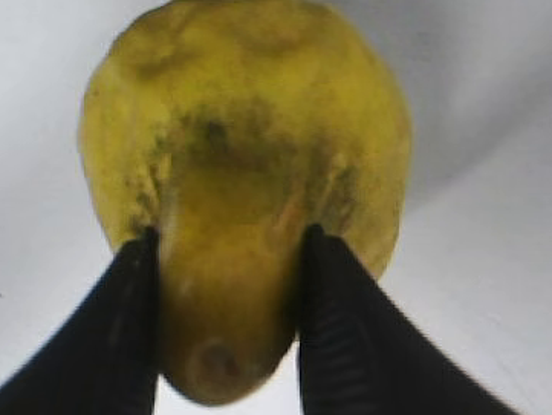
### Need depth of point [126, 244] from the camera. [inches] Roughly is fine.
4 inches

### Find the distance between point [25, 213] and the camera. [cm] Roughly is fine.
24 centimeters

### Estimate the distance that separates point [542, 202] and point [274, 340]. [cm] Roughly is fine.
13 centimeters

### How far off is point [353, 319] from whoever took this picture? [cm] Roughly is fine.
9 centimeters

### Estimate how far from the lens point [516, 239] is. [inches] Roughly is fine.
8 inches

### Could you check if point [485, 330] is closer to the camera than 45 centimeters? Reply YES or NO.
YES

